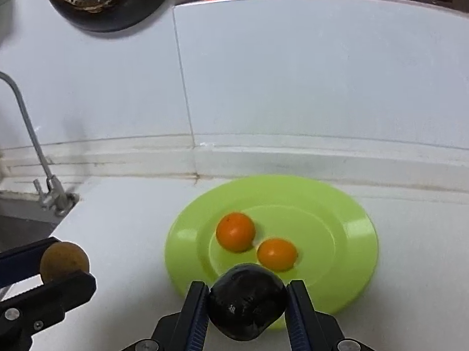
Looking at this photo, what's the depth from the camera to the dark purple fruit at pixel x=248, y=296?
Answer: 4.2 inches.
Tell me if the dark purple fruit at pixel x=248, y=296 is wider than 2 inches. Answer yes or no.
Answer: No.
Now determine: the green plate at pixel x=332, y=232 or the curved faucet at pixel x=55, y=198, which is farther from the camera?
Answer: The curved faucet.
